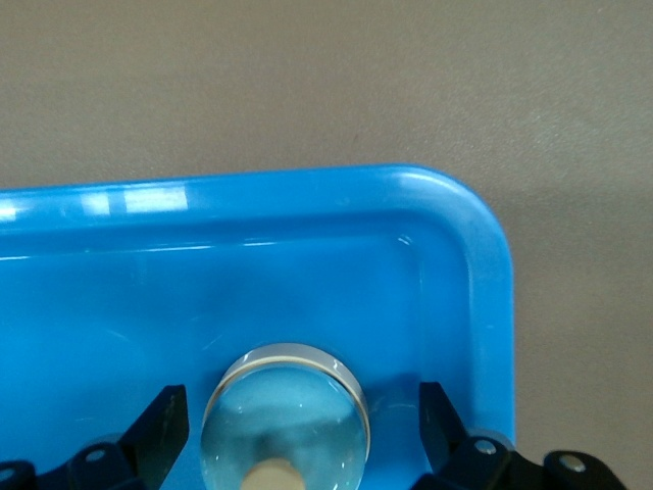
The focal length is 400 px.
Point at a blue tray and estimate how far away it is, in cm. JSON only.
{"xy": [306, 185], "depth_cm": 12.1}
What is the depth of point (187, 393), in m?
0.160
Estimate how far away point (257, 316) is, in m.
0.156
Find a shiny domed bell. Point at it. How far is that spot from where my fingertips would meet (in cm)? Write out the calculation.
Where the fingertips would meet: at (303, 390), depth: about 16.4 cm
Shiny domed bell: at (290, 403), depth: about 12.9 cm
Forward = object depth - fingertip depth = 12.9 - 16.4 = -3.5 cm
Right of the fingertips: about -0.2 cm
Down from the fingertips: about -0.8 cm
Distance = sqrt(forward^2 + right^2 + down^2) = sqrt((-3.5)^2 + (-0.2)^2 + (-0.8)^2) = 3.6 cm
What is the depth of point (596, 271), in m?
0.151
